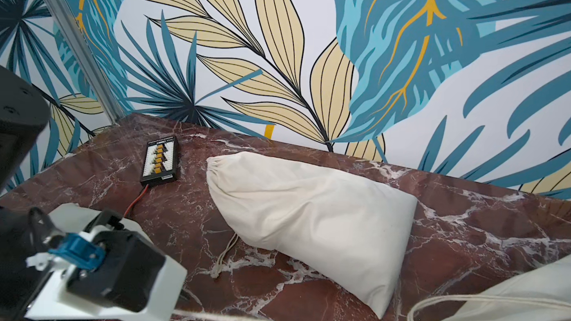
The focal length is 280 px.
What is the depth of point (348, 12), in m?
0.43
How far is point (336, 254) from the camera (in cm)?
32.6
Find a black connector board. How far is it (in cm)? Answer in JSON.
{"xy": [161, 157], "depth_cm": 59.2}
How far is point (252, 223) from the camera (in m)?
0.34
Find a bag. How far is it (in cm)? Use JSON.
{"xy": [324, 215], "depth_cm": 33.3}
